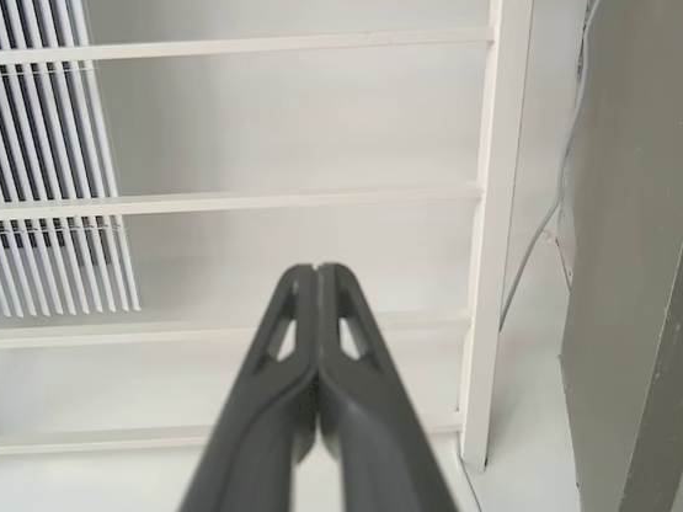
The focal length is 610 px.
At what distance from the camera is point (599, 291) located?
795mm

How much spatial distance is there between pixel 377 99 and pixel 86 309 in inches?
21.91

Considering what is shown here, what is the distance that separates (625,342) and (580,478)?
0.261 meters

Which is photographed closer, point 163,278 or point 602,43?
point 602,43

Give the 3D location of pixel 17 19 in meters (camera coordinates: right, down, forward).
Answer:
(-0.394, -0.289, 0.695)

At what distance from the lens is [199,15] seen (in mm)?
864

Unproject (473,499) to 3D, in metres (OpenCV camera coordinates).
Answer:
(0.203, 0.375, 0.958)

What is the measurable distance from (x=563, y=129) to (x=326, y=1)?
38.7cm

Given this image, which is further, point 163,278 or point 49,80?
point 163,278

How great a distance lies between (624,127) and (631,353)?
27.0 cm

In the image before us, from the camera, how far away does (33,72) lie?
0.728 m

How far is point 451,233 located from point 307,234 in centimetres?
25.9

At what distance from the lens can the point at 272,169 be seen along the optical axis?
38.74 inches

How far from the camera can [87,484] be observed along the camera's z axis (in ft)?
3.085

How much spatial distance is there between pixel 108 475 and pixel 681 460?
0.817 meters

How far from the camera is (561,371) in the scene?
931 millimetres

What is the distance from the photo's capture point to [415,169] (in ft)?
3.131

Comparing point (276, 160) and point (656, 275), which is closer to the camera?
point (656, 275)

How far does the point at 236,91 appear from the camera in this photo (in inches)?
36.34

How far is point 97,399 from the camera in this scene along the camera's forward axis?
0.962 m

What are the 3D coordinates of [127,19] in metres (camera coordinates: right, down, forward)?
(-0.313, -0.348, 0.851)
